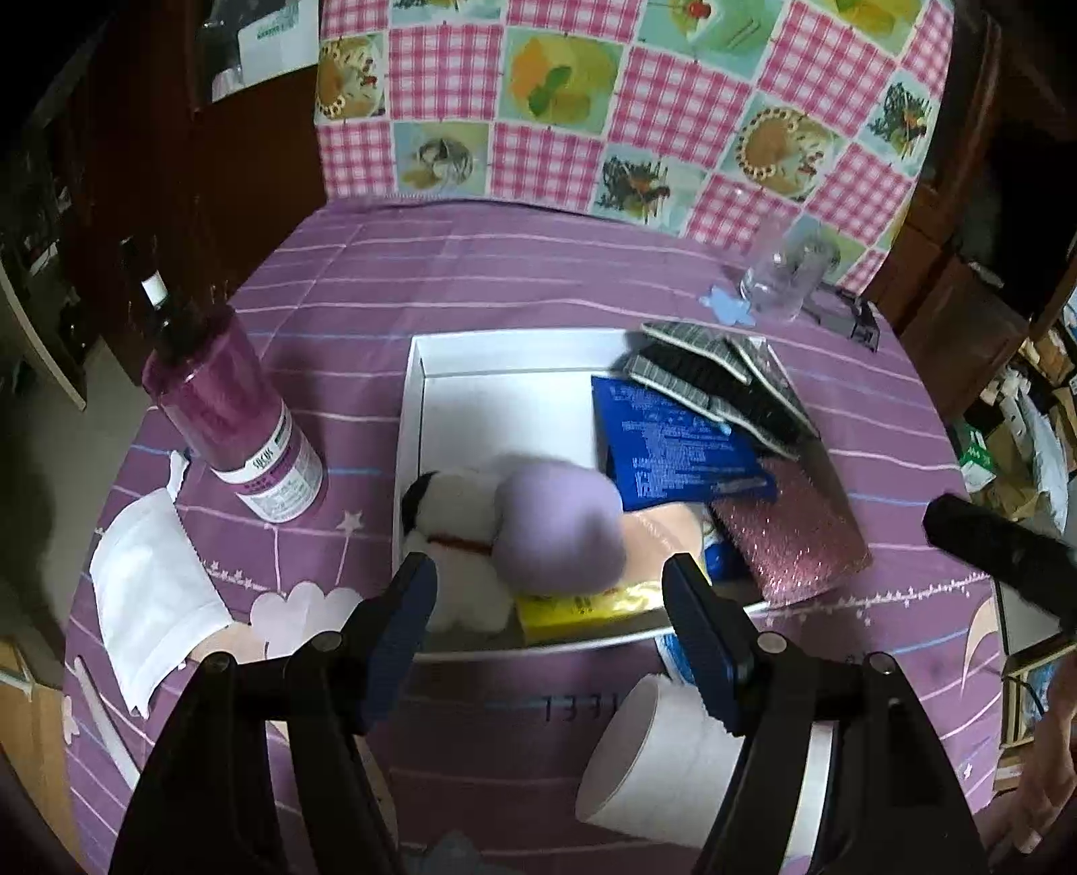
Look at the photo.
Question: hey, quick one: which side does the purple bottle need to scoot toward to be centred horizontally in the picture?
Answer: right

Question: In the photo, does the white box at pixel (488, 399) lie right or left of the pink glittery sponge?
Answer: left

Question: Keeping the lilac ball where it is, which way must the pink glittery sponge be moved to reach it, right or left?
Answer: left

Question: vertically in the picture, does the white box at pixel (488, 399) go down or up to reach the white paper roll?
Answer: down

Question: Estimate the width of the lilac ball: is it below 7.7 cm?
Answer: yes

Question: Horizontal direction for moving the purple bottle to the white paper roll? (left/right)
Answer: right

